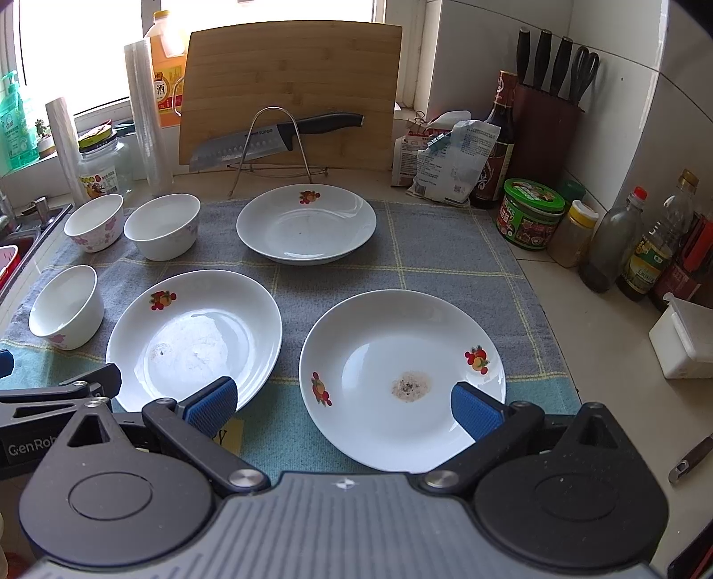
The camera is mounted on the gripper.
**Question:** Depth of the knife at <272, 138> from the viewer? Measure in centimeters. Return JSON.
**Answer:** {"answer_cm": 44.1}

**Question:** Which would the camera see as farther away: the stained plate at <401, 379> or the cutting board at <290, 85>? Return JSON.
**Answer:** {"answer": "cutting board"}

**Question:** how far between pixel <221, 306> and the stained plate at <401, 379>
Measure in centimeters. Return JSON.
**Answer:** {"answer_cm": 19.3}

